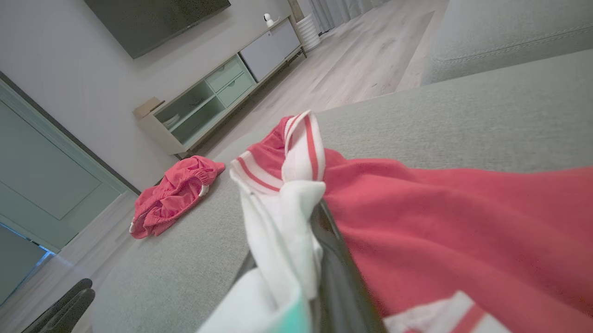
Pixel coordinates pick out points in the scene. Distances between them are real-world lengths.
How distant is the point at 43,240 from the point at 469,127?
345.8cm

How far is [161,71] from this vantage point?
193.1 cm

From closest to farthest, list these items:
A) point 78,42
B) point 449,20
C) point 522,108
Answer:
point 522,108 < point 449,20 < point 78,42

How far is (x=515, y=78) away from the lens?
0.202 meters

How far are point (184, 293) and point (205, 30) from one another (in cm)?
264.9

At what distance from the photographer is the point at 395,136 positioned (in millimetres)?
221

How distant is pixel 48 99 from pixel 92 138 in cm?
34.7

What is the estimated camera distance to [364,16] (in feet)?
9.269

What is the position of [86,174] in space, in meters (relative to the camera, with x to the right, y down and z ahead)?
(-2.309, -0.124, 2.431)

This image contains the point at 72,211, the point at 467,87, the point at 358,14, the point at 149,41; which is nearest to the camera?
the point at 467,87

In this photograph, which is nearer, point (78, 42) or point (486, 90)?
point (486, 90)

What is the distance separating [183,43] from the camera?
80.26 inches

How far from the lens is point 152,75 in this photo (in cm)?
188.3

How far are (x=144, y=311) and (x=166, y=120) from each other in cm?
195.6

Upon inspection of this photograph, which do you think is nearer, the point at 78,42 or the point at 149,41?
the point at 78,42

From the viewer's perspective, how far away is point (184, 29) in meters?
1.986

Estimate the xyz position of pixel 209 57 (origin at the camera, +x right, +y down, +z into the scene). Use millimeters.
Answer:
(-861, -1257, 2214)

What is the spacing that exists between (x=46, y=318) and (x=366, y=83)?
4.861ft

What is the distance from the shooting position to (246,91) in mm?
2182

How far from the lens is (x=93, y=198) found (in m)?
2.493

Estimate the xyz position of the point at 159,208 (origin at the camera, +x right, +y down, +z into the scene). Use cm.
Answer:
(-22.5, 3.8, 37.0)

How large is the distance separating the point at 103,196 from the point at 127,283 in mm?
2967

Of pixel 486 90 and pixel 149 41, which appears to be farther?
pixel 149 41
